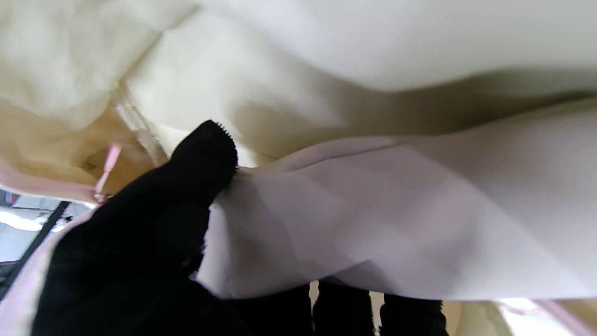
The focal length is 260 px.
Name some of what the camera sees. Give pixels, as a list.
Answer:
- pale pouch [397, 220]

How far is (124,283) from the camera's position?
5.4 cm

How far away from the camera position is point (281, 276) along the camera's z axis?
0.091 m
